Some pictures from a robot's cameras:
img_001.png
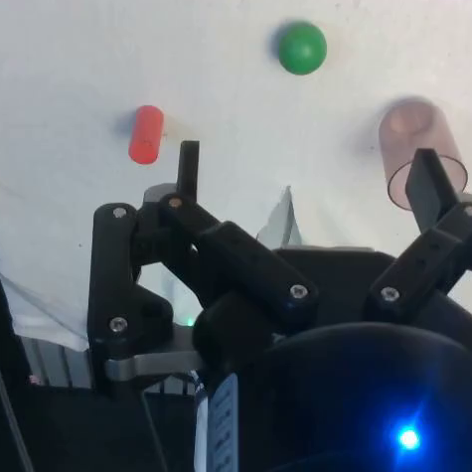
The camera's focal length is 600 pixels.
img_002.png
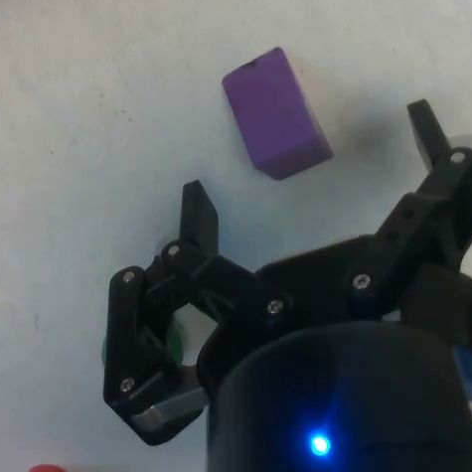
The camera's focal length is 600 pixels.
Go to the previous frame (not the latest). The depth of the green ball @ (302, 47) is 0.518 meters.
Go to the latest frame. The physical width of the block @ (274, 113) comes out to 0.029 meters.
